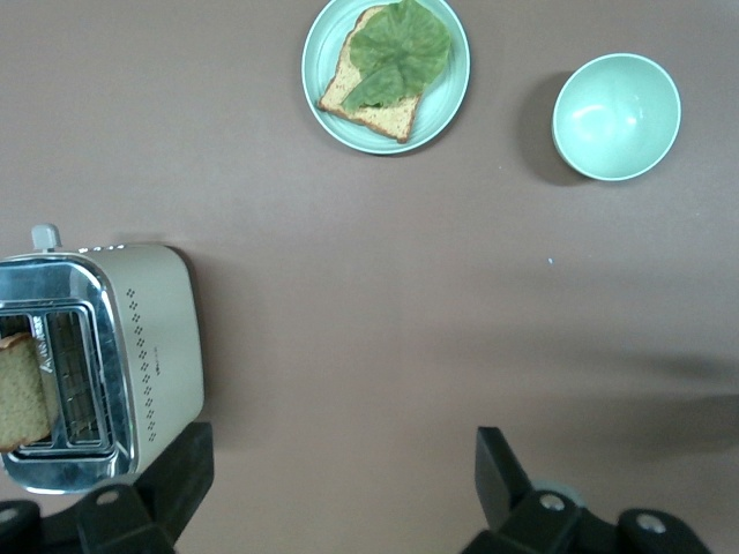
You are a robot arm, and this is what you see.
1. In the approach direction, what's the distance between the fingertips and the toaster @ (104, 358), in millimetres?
Roughly 272 millimetres.
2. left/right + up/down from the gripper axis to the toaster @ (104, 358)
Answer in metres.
The gripper should go 0.256 metres left and 0.037 metres down.
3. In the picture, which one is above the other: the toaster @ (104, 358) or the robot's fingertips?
The toaster @ (104, 358) appears above the robot's fingertips in the picture.
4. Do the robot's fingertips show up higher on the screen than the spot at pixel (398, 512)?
Yes.
